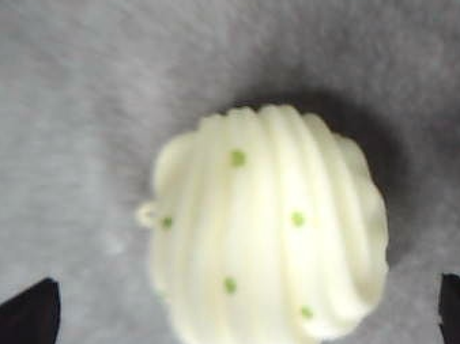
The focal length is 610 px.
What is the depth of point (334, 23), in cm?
14.0
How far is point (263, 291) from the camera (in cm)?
11.9
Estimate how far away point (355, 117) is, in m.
0.14
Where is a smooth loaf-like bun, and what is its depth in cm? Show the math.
Location: (266, 216)
Endpoints: (150, 260), (384, 214)
Size in the image = √((384 - 150)² + (260 - 214)²) = 238 px
Physical size ≈ 5.0 cm
Distance = focal length · physical size / size in the image = 610 · 5.0 / 238 = 12.8 cm
